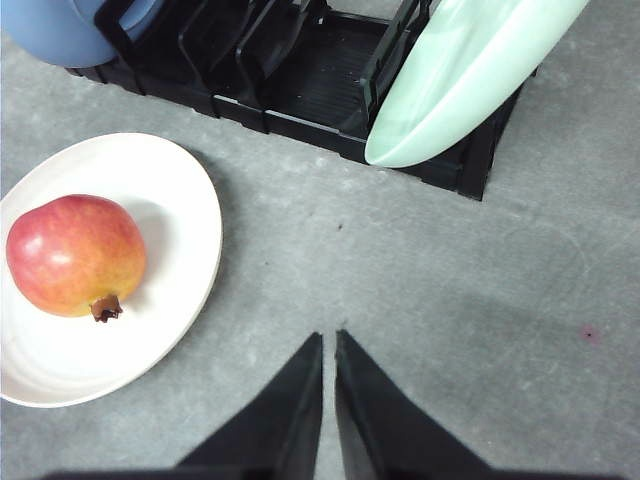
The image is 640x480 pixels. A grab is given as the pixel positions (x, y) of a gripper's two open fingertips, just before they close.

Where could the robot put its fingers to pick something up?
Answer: [[53, 319], [99, 194]]

